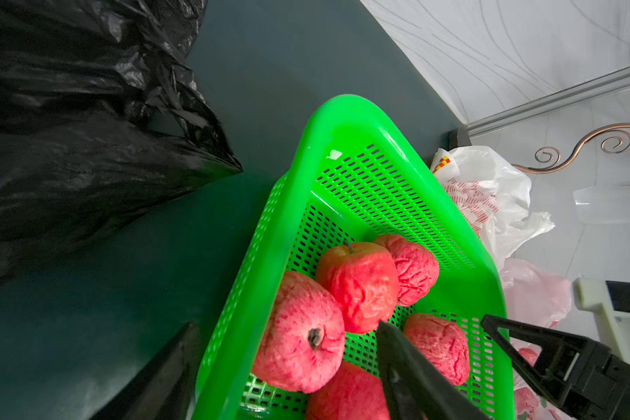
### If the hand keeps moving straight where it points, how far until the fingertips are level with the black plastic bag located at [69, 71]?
Something like 54 mm.

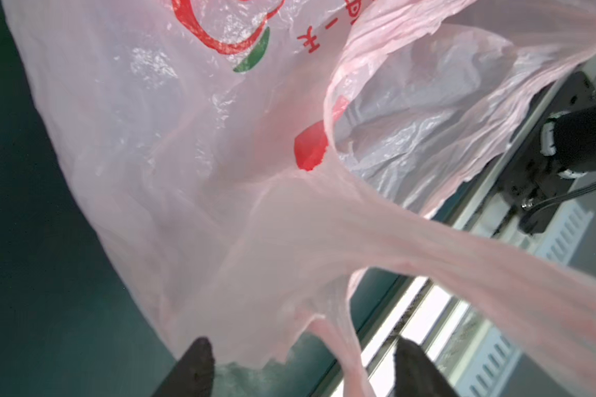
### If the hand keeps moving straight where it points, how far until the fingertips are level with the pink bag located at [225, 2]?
Something like 137 mm.

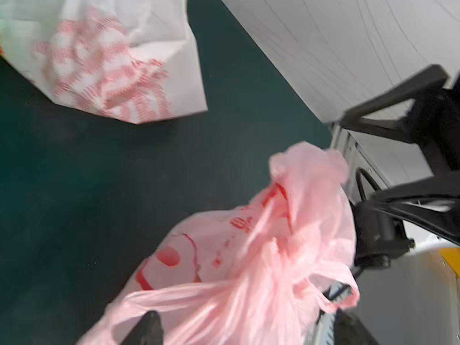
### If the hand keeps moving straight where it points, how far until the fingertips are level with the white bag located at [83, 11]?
Something like 271 mm.

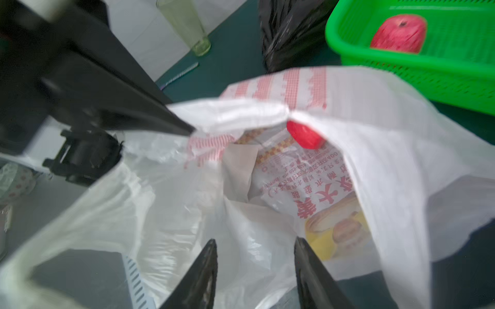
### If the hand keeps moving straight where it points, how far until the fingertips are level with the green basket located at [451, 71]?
Something like 167 mm.

